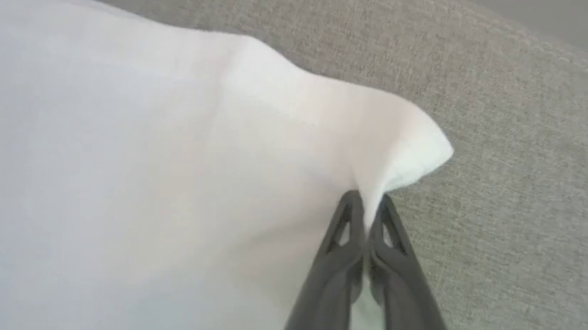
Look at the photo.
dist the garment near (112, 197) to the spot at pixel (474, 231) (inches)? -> My estimate is 4.7 inches.
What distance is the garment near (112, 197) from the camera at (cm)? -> Around 11.2 centimeters.
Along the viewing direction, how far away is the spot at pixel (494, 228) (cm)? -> 11.7 centimeters.
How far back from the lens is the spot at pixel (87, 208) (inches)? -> About 4.4 inches.
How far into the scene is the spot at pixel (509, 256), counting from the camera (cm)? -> About 11.5 centimeters.
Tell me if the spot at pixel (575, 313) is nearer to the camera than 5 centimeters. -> No
